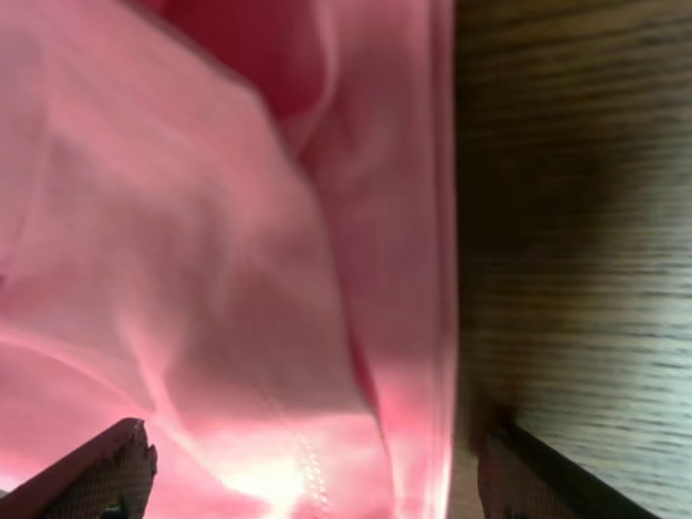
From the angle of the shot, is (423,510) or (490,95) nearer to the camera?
(490,95)

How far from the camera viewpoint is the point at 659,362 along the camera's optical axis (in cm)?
8.0

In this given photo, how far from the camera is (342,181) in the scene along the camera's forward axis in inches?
3.14

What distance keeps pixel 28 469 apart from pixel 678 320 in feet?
0.524

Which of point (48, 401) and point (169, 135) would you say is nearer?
point (169, 135)

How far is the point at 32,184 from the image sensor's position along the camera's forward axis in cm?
9.5

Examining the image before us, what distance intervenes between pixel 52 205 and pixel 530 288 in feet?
0.299

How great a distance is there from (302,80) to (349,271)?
0.032 metres

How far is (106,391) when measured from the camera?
0.115 m

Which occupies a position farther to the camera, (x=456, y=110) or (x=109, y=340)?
(x=109, y=340)

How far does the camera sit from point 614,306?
0.079 m

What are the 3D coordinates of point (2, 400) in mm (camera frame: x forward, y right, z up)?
(124, -91, -37)

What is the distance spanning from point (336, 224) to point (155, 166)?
3.3 centimetres

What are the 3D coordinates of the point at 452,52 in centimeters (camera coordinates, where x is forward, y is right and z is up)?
(7.0, 1.5, 2.9)

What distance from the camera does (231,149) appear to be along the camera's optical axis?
7.9 centimetres

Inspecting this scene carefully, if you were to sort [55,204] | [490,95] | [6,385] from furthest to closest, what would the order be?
[6,385] → [55,204] → [490,95]

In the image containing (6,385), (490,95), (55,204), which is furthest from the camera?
(6,385)

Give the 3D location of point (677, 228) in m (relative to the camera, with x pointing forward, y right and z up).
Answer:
(0.071, 0.046, 0.004)

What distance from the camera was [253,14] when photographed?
0.073 meters

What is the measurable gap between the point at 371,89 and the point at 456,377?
0.054 m

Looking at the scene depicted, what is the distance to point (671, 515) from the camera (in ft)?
0.303

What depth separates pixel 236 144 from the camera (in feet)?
0.258

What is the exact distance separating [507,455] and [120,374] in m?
0.083
